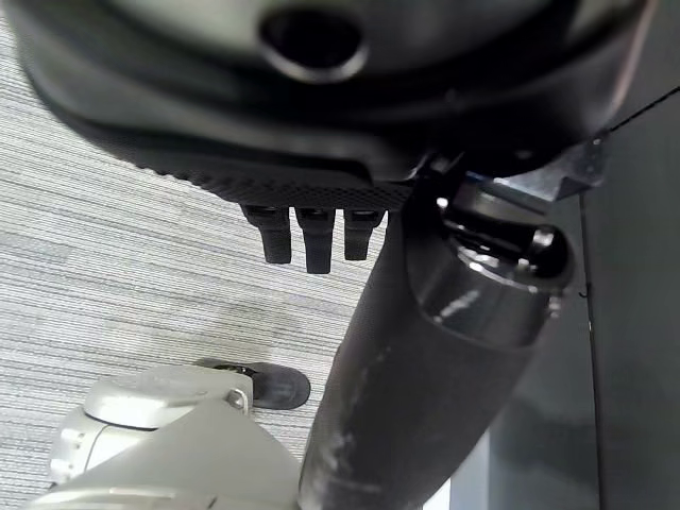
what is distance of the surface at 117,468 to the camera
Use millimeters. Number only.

125

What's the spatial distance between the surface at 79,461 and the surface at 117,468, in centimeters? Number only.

10.8

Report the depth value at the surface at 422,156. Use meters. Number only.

0.061

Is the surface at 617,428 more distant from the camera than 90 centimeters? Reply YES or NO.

NO.

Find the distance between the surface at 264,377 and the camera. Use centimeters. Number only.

47.5

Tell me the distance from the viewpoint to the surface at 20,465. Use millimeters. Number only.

416

